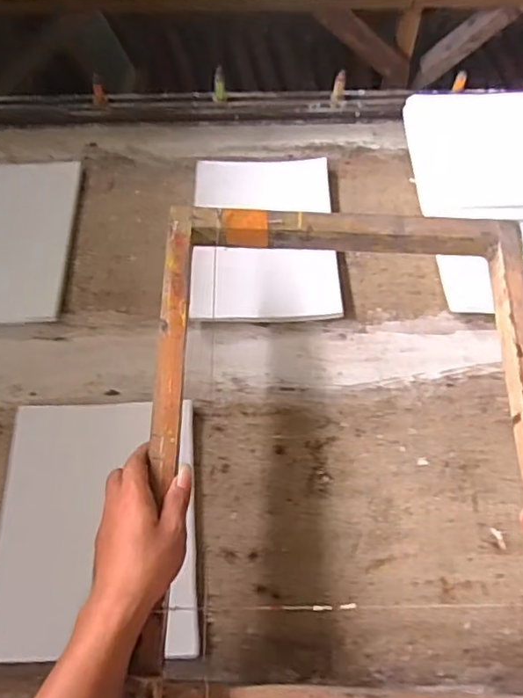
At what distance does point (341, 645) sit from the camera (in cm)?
62.7

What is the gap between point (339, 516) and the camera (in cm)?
68.1

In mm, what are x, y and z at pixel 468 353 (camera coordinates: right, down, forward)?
(259, 5, 778)

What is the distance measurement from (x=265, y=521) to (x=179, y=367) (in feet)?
0.663

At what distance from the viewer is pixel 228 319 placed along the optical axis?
0.773 metres

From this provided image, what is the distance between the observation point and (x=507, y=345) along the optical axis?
2.143 feet

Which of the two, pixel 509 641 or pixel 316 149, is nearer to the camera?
pixel 509 641

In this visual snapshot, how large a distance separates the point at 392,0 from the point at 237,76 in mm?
471

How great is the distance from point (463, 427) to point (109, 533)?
0.436 m

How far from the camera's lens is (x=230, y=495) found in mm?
687

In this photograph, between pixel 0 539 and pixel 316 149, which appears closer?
pixel 0 539

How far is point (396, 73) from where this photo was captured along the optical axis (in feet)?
4.150

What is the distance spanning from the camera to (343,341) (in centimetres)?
77.8

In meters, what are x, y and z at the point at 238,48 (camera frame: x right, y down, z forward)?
(-0.058, -0.740, 1.457)

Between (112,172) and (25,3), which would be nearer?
(112,172)

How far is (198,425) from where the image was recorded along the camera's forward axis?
0.717 meters

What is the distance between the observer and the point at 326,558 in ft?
2.165

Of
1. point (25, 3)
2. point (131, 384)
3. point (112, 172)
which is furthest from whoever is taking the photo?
point (25, 3)

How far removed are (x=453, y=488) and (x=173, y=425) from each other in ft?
1.109

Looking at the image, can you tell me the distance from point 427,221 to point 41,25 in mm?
1083

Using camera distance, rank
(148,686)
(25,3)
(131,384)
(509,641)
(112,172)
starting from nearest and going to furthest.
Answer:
(148,686) < (509,641) < (131,384) < (112,172) < (25,3)

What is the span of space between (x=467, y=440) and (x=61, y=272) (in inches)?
21.77

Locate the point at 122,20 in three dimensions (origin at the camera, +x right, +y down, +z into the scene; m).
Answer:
(-0.424, -1.000, 1.777)
